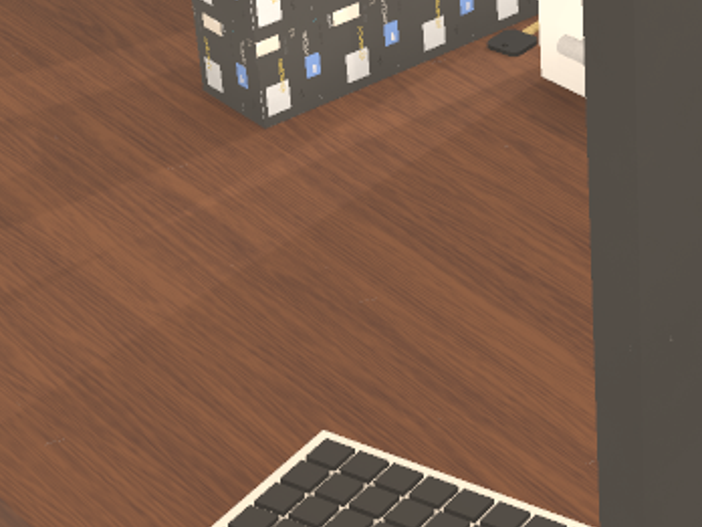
Query: Is point (89, 491) further back in the scene than the key at (515, 41)? (yes/no)
Result: no
Query: Say whether point (448, 517) is located less than 0.5 meters from the camera that shot this. (yes/no)
Result: no
Query: Would you say point (287, 29) sits under 2 meters away from the camera? (yes/no)
Result: yes
Query: What's the camera depth reading for point (628, 297)? Use m. Round it. Just the number.
Result: 0.7
Query: From point (89, 491), how far is the key at (515, 41)? Use m. Round it. Just the number.
Result: 0.5
